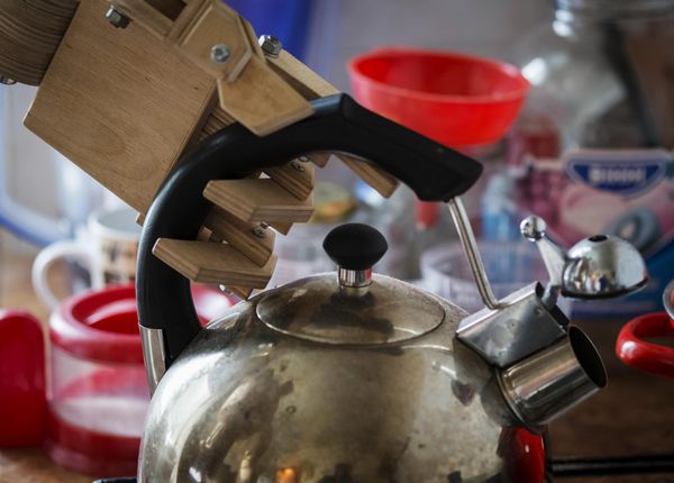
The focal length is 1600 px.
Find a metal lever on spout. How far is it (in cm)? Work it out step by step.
Location: (472, 252)
Opposite edges: (453, 198), (493, 309)
Apparent size = √((493 - 453)² + (309 - 198)²) = 118 px
Physical size ≈ 5.7 cm
Distance = focal length · physical size / apparent size = 1600 · 5.7 / 118 = 77.3 cm
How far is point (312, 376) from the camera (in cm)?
75.5
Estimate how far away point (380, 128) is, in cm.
75.4
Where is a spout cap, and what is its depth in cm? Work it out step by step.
Location: (553, 380)
Opposite edges: (510, 407), (597, 352)
Apparent size = √((597 - 510)² + (407 - 352)²) = 103 px
Physical size ≈ 4.9 cm
Distance = focal length · physical size / apparent size = 1600 · 4.9 / 103 = 76.1 cm
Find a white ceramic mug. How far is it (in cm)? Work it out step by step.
Location: (94, 252)
Opposite edges: (33, 285), (139, 227)
Apparent size = √((139 - 33)² + (285 - 227)²) = 121 px
Physical size ≈ 9.0 cm
Distance = focal length · physical size / apparent size = 1600 · 9.0 / 121 = 119.0 cm
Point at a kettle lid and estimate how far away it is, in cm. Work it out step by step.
Location: (351, 298)
Opposite edges: (258, 300), (436, 300)
Apparent size = 436 - 258 = 178 px
Physical size ≈ 8.7 cm
Distance = focal length · physical size / apparent size = 1600 · 8.7 / 178 = 78.2 cm
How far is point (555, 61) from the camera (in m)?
1.206
